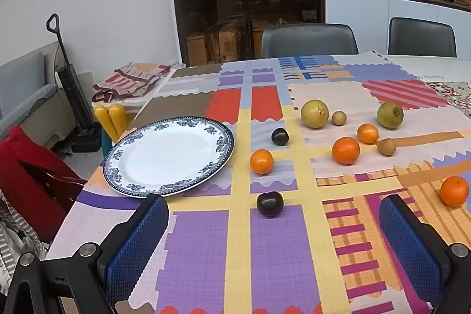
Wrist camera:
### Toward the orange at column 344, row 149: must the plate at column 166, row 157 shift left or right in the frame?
Right

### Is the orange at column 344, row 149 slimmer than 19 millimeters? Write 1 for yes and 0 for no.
0

